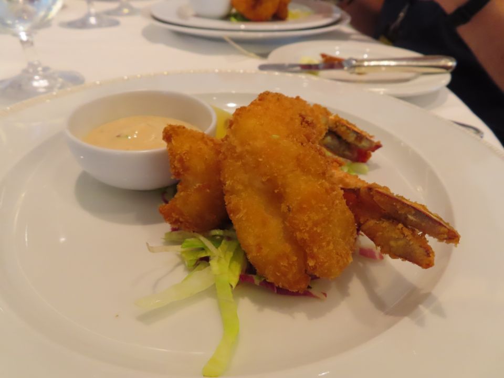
[INFO] the point at (77,255) observed depth: 305 mm
[INFO] the silver knife camera depth: 466 mm
[INFO] depth to the point at (190,206): 308 mm
[INFO] camera-to-point at (127,241) distance: 316 mm
[INFO] the point at (463,266) z distance from camera: 285 mm
[INFO] straight-line distance the silver knife at (374,64) to the point at (127,241): 269 mm
